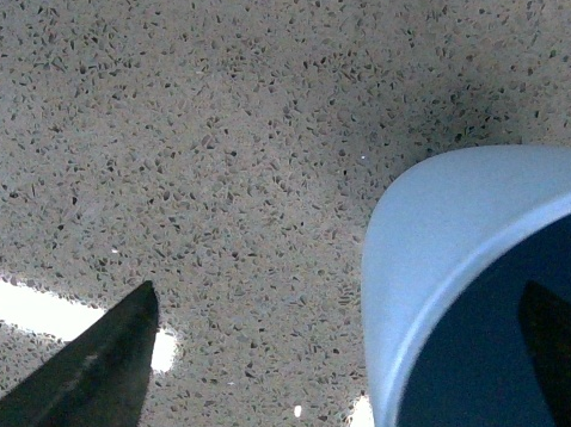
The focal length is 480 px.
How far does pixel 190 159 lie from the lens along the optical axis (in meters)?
0.171

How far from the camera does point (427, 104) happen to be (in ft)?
0.531

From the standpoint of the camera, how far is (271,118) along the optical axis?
0.167m

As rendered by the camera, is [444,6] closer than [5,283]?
Yes

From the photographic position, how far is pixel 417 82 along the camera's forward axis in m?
0.161

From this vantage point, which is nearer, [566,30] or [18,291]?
[566,30]

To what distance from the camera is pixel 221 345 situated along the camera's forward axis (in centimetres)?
18.1

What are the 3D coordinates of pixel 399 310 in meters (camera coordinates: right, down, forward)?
(0.017, 0.014, 0.070)

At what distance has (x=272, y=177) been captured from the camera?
0.557 feet

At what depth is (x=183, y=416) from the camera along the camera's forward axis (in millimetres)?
187

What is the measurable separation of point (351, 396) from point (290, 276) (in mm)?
51

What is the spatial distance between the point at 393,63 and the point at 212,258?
0.309ft

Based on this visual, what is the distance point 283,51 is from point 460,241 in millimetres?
116

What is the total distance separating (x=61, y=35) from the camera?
6.60 inches

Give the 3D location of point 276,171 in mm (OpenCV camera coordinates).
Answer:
(-3, -15, 169)

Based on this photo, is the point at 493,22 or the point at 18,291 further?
the point at 18,291

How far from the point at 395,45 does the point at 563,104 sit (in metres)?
0.060

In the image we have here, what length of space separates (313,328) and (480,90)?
0.337ft

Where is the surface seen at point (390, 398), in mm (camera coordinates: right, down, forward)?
(14, 25, 65)

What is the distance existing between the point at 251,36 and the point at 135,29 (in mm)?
41

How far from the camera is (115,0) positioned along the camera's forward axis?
0.164 meters
